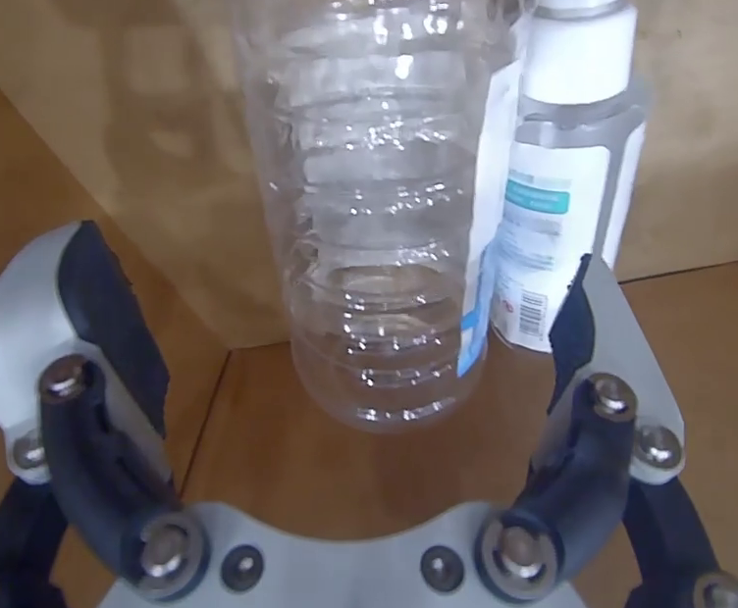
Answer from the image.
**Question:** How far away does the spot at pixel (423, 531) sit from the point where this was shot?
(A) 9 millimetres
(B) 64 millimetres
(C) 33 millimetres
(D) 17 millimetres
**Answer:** B

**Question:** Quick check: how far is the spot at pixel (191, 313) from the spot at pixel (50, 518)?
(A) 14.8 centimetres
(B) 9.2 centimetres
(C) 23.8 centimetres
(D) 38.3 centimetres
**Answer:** A

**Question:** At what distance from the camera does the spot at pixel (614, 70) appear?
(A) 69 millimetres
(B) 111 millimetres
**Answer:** B

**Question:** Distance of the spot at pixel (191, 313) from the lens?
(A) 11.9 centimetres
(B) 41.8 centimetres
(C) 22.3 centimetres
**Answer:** C

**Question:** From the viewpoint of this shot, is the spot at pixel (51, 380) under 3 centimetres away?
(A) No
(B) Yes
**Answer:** A

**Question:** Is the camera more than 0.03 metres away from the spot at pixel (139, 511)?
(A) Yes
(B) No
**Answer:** A

